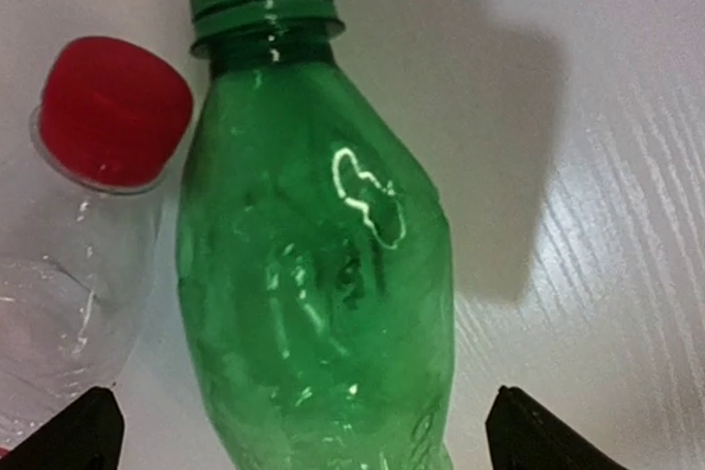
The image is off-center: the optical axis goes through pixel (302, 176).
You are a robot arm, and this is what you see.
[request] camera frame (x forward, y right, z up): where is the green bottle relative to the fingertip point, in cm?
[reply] (-1.0, 0.2, 3.9)
